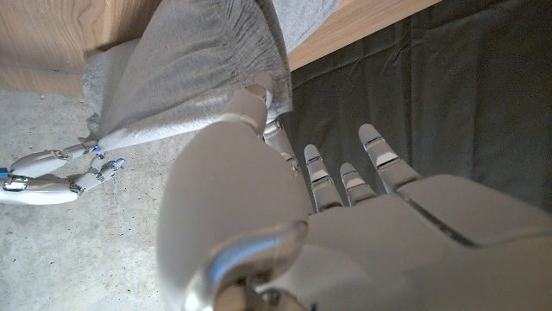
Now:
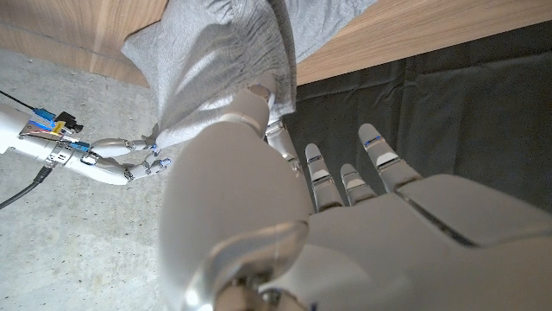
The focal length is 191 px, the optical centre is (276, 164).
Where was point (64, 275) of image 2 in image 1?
[113, 284]
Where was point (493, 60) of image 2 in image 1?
[506, 1]
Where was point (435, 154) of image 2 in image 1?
[451, 110]
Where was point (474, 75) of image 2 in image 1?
[486, 21]
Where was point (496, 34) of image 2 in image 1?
out of view
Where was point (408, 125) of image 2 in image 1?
[420, 86]
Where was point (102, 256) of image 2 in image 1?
[142, 262]
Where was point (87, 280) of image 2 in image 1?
[134, 285]
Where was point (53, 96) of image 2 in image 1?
[69, 123]
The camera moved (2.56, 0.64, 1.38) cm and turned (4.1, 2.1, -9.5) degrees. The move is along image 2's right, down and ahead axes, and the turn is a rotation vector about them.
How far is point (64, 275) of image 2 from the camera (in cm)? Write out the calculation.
Match in image 1: (113, 284)
Lens distortion: small, but non-square pixels can throw off triangulation
Depth ~ 69.2 cm
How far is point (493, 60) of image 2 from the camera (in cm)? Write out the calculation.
Match in image 1: (506, 1)
Lens distortion: small, but non-square pixels can throw off triangulation
Depth ~ 35.6 cm
